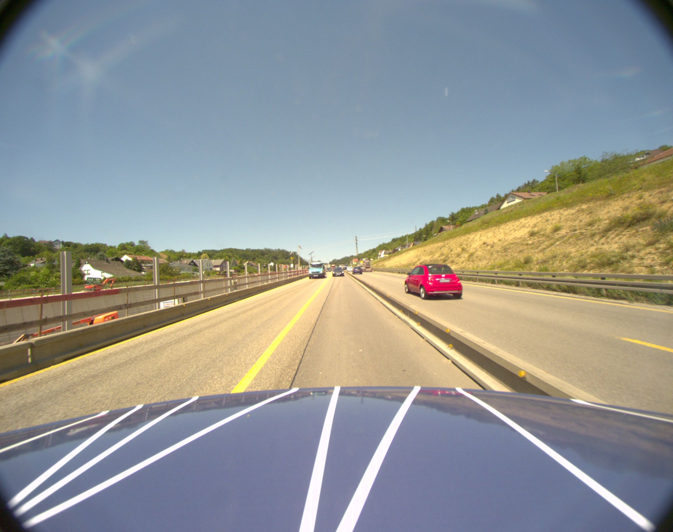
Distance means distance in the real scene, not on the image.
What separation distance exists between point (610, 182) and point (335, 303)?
26704 mm

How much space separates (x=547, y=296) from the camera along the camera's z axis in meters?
10.2

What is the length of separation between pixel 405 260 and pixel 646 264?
45.9m

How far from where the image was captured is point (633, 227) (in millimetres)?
13947

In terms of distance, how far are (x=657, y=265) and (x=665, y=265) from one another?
1.03ft

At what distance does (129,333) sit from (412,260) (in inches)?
1956

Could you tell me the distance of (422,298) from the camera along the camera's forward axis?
10.9 metres

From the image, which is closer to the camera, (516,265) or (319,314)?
(319,314)

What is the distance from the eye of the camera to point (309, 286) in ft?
66.8

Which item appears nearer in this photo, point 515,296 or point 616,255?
point 515,296

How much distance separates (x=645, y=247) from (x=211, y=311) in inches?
826

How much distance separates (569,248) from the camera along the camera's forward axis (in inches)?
644

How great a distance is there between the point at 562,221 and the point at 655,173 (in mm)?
5550

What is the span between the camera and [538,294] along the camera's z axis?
10720mm

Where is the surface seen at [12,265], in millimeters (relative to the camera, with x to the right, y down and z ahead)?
(-73631, -663, 53484)

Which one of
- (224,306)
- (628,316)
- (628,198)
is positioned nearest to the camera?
(628,316)

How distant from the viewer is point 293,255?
100 ft

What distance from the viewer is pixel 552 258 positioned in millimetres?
16595

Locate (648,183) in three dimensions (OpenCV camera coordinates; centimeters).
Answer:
(2186, -596, 1664)

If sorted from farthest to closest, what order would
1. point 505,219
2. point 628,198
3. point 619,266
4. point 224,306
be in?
point 505,219, point 628,198, point 619,266, point 224,306

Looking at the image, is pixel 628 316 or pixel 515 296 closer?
pixel 628 316

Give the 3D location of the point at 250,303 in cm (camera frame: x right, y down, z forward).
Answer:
(-431, 171, 1170)

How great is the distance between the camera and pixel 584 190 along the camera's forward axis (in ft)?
74.1
